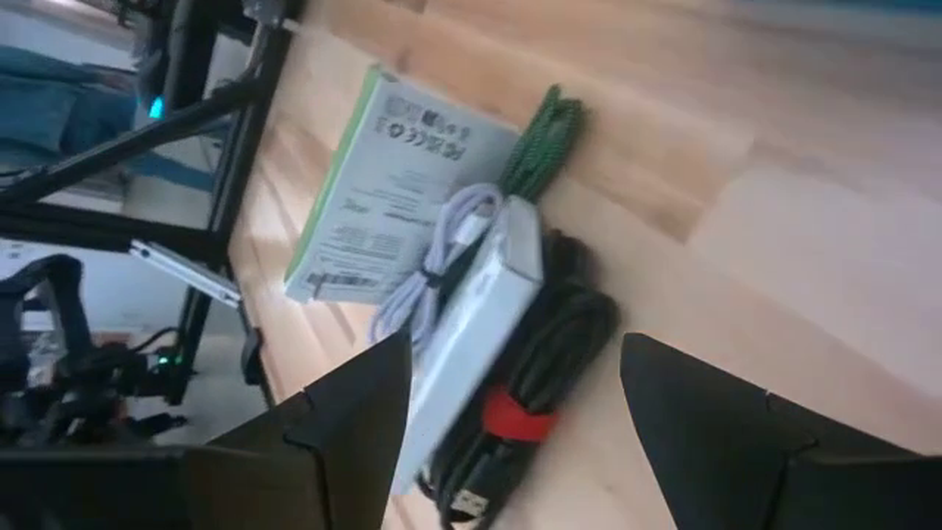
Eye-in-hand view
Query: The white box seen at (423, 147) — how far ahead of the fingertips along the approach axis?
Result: around 0.126 m
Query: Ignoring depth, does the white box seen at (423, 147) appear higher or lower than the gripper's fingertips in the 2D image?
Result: higher
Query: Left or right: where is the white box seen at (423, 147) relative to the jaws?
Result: left
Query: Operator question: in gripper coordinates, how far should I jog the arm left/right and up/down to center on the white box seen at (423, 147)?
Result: 0.033 m left, 0.030 m up
